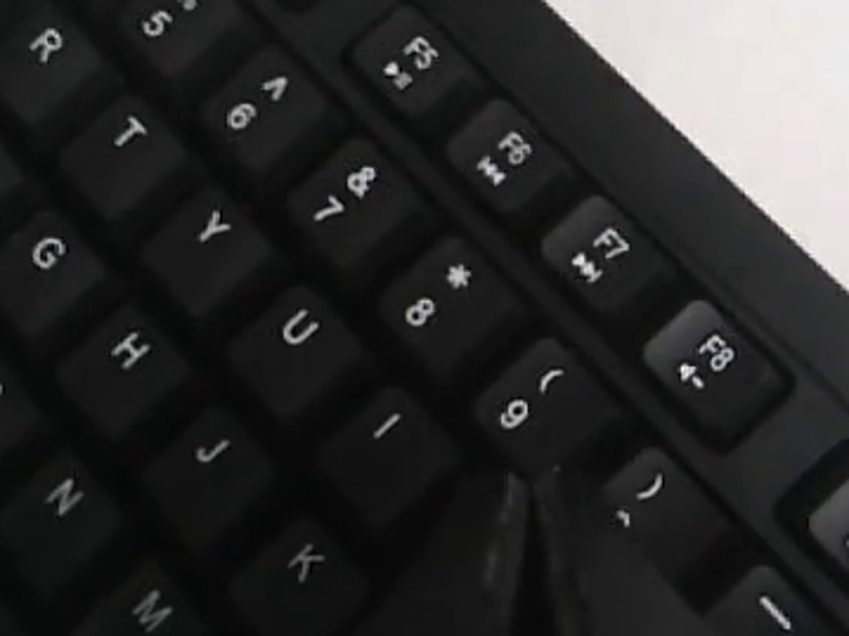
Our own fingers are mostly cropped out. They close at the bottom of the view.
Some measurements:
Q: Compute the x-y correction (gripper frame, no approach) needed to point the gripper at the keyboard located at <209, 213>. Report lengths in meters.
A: Shift 0.042 meters left and 0.029 meters up.
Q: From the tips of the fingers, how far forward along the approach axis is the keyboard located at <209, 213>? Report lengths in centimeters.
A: Something like 5.0 centimeters.
